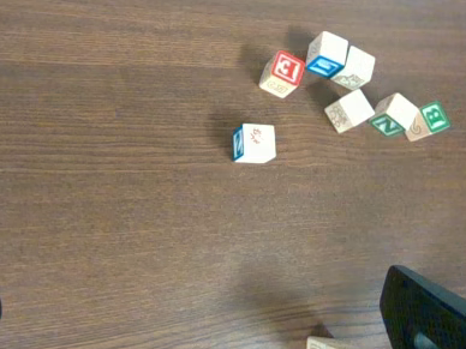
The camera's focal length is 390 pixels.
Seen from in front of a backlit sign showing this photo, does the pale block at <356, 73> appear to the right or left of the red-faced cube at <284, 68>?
right
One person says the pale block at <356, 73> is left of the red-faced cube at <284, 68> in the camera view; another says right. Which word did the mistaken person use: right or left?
left
